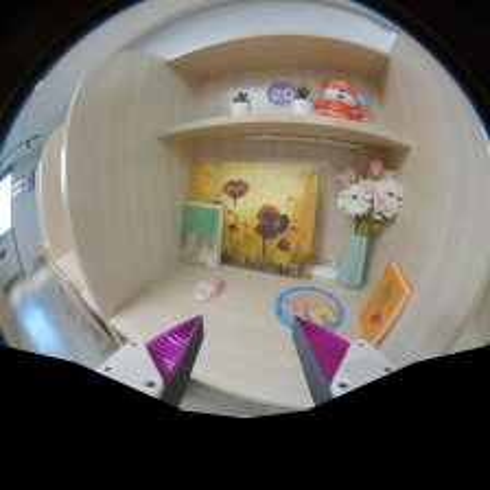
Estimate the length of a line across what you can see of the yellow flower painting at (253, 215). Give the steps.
True size ≈ 38.4 cm
Endpoints: (253, 162), (253, 267)
Apparent size = 267 - 162 = 105 px
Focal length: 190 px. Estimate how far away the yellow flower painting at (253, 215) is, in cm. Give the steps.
Depth = focal length * true size / apparent size = 190 * 38.4 / 105 = 69.5 cm
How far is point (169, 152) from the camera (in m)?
0.584
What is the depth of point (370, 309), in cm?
41.1
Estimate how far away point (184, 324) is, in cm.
12.8
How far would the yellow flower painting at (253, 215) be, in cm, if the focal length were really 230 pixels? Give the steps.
Depth = focal length * true size / apparent size = 230 * 38.4 / 105 = 84.1 cm
